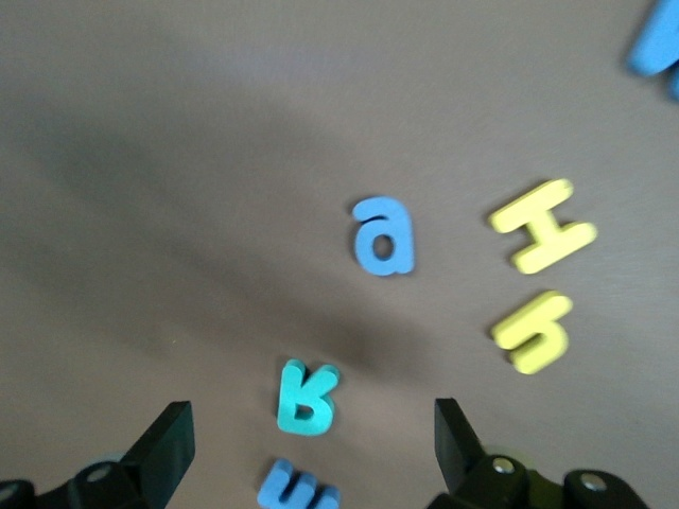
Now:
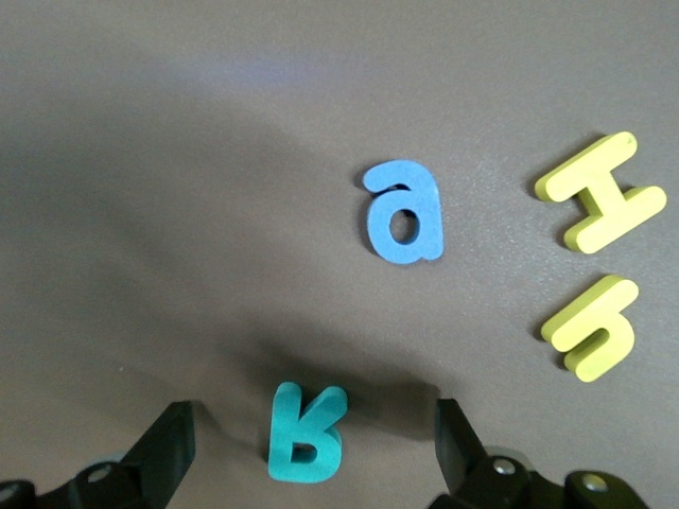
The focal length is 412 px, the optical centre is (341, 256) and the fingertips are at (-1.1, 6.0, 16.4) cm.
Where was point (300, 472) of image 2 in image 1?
[301, 427]
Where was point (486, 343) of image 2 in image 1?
[448, 339]
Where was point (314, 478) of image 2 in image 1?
[312, 432]
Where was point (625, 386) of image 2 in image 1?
[559, 379]
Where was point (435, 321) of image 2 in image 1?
[407, 320]
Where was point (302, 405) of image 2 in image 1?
[304, 377]
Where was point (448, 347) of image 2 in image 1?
[418, 340]
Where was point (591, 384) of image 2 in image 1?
[531, 376]
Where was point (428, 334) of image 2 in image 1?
[402, 329]
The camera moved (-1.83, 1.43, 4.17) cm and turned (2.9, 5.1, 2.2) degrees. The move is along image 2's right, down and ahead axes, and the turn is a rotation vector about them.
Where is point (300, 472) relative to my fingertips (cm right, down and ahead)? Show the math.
Same point in image 1: (301, 427)
Lens distortion: small
With the camera's turn undone = (301, 427) rotated by (-2.9, -5.1, -2.2) degrees = (269, 456)
Parallax in x = 269 − 300 = -31 px
Pixels from centre = 269 − 341 = -72 px
Depth = (focal length × move right − pixels from centre × move ahead) ÷ parallax = (412 × (-1.83) − (-72) × 4.17) ÷ (-31) = (-753.96 − (-300.24)) ÷ (-31) = -453.72 ÷ (-31) = 14.6 cm
Right of the camera = (x − centre x) × depth ÷ focal length = (300 − 341) × 14.6 ÷ 412 = -1.5 cm
Down from the camera = (y − centre y) × depth ÷ focal length = (472 − 256) × 14.6 ÷ 412 = 7.7 cm
Offset = (right, down, depth) − fingertips = (-1.5, 7.7, 14.6) − (-1.1, 6.0, 16.4) = (-0.4, 1.7, -1.8) cm
Between the fingers? maybe
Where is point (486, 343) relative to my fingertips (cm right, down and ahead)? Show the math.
Same point in image 1: (448, 339)
Lens distortion: small
With the camera's turn undone = (448, 339) rotated by (-2.9, -5.1, -2.2) degrees = (414, 356)
Parallax in x = 414 − 486 = -72 px
Pixels from centre = 414 − 341 = 73 px
Depth = (focal length × move right − pixels from centre × move ahead) ÷ parallax = (412 × (-1.83) − 73 × 4.17) ÷ (-72) = (-753.96 − 304.41) ÷ (-72) = -1058.37 ÷ (-72) = 14.7 cm
Right of the camera = (x − centre x) × depth ÷ focal length = (486 − 341) × 14.7 ÷ 412 = 5.2 cm
Down from the camera = (y − centre y) × depth ÷ focal length = (343 − 256) × 14.7 ÷ 412 = 3.1 cm
Offset = (right, down, depth) − fingertips = (5.2, 3.1, 14.7) − (-1.1, 6.0, 16.4) = (6.3, -2.9, -1.7) cm
Between the fingers? no
